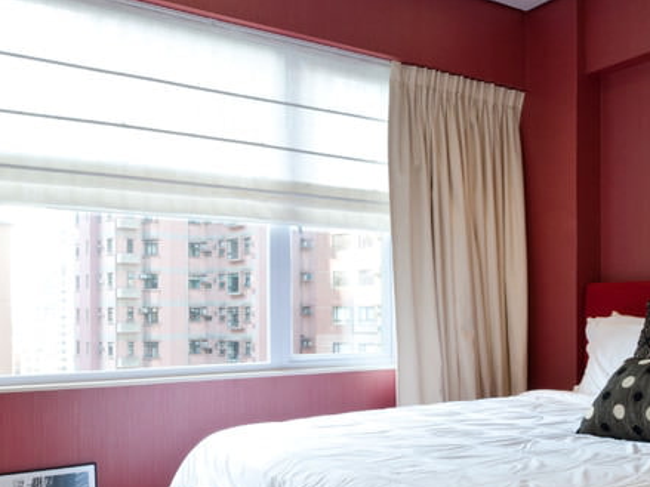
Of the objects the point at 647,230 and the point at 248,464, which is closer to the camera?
the point at 248,464

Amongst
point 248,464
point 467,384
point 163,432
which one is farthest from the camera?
point 467,384

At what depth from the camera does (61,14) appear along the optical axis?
10.7ft

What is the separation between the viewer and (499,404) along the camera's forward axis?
3.07 m

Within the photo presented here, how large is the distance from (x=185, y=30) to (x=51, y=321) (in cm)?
138

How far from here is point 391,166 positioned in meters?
3.84

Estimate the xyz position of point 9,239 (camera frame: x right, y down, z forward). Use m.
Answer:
(-1.23, -0.01, 3.18)

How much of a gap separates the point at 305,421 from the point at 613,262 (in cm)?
210

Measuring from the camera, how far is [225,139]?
3.53 meters

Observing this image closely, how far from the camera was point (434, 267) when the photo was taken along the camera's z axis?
12.7ft

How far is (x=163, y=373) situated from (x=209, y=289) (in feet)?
1.42

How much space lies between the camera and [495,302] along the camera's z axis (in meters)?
4.02

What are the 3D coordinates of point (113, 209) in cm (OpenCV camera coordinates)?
(-85, -13, 326)

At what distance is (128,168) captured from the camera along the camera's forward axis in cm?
331

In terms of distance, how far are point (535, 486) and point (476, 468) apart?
24 centimetres

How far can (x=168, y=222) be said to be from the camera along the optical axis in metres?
3.45

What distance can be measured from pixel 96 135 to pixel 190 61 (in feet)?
1.79

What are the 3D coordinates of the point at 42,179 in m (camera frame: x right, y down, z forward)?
(-1.09, -0.24, 3.15)

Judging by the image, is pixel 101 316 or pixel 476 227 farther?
pixel 476 227

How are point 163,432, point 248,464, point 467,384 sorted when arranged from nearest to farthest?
1. point 248,464
2. point 163,432
3. point 467,384

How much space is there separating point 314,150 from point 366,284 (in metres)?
0.74

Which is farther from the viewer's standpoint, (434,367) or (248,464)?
(434,367)

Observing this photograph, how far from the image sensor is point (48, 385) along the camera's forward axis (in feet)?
10.2
